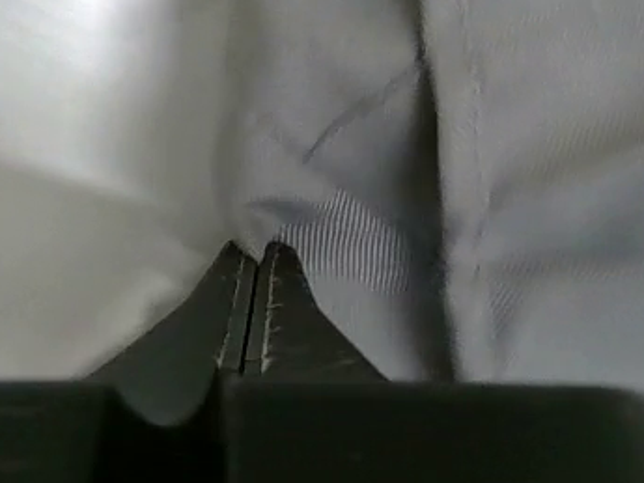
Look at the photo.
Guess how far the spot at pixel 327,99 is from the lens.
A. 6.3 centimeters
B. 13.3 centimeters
B
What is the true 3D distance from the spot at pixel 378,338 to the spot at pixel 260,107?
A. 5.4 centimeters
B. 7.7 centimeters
A
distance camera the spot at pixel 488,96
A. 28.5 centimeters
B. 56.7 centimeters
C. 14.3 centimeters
C
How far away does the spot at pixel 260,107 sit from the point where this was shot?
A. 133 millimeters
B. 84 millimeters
A
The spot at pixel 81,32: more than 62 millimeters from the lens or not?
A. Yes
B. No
A
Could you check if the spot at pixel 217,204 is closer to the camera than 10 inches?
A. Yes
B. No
A
